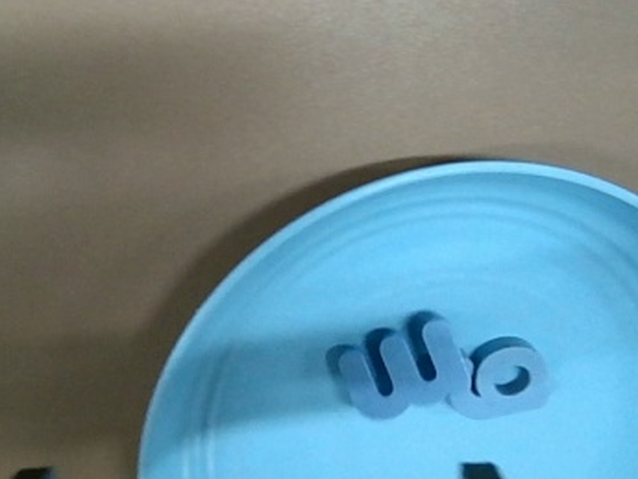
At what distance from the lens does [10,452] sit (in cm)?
22.7

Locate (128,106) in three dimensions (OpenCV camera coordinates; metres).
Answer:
(-0.055, -0.038, 0.204)

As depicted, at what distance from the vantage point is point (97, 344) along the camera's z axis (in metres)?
0.221

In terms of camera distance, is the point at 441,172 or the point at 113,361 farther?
the point at 113,361

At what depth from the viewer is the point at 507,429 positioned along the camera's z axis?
0.241 meters

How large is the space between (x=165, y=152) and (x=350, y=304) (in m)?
0.072

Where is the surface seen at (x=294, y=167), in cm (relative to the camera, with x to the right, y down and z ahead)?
(-0.7, -2.2, 21.4)

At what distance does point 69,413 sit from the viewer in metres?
0.226

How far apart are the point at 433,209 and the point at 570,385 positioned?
0.264ft

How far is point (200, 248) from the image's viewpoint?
0.713 ft

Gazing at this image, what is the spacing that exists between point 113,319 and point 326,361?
0.067 metres

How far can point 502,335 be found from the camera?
232mm

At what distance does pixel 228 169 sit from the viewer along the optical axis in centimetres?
21.2

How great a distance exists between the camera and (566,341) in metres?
0.235

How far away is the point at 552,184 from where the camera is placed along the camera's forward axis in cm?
20.4

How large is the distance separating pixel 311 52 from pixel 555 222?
0.089 metres

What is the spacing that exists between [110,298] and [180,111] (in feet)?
0.200

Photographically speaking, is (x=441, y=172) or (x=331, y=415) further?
(x=331, y=415)

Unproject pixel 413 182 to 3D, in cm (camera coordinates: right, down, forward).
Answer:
(2.5, -1.6, 19.5)

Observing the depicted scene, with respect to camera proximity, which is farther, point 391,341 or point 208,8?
point 391,341

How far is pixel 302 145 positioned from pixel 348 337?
61 millimetres
